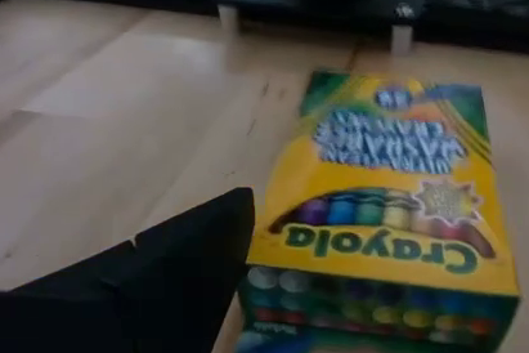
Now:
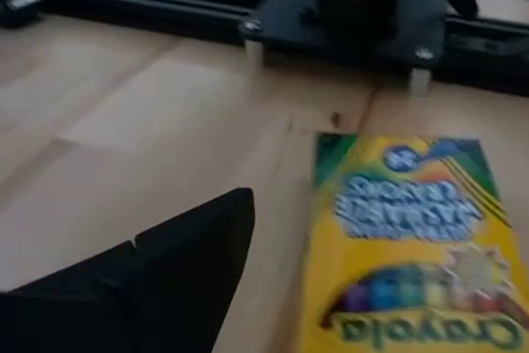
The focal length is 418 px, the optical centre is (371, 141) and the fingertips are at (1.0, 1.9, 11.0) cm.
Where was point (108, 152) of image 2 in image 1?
[74, 120]
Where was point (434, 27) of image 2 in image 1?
out of view
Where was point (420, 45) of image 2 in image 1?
[399, 1]
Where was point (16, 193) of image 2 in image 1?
out of view
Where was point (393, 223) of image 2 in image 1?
[370, 152]
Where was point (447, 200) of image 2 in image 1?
[432, 137]
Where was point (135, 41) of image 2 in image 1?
[104, 15]
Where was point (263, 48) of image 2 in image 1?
[237, 13]
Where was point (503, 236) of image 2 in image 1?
[483, 174]
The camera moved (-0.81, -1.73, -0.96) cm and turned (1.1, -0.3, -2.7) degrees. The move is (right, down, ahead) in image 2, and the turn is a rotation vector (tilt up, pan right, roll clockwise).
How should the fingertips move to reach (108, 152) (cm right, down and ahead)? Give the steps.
In image 1: (74, 120)
Lens distortion: small
Corrected for the turn = (74, 120) rotated by (-1.1, 0.3, 2.7) degrees = (79, 114)
Shift in y = 114 − 152 = -38 px
Pixels from centre = 114 − 141 = -27 px
Depth = (focal length × move down − pixels from centre × move ahead) / shift = (418 × (-1.73) − (-27) × (-0.96)) / (-38) = (-723.14 − 25.92) / (-38) = -749.06 / (-38) = 19.7 cm
Right of the camera = (x − centre x) × depth / focal length = (108 − 371) × 19.7 / 418 = -12.4 cm
Down from the camera = (y − centre y) × depth / focal length = (152 − 141) × 19.7 / 418 = 0.5 cm
From the fingertips = (right, down, depth) − fingertips = (-12.4, 0.5, 19.7) − (1.0, 1.9, 11.0) = (-13.4, -1.4, 8.7) cm
Between the fingers? no
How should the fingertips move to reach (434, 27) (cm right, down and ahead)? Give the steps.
In image 1: out of view, so can't triangulate
Depth ≈ 27.9 cm
Right of the camera = (x − centre x) × depth / focal length = (434 − 371) × 27.9 / 418 = 4.2 cm
Down from the camera = (y − centre y) × depth / focal length = (27 − 141) × 27.9 / 418 = -7.6 cm
From the fingertips = (right, down, depth) − fingertips = (4.2, -7.6, 27.9) − (1.0, 1.9, 11.0) = (3.2, -9.5, 16.9) cm
Between the fingers? no
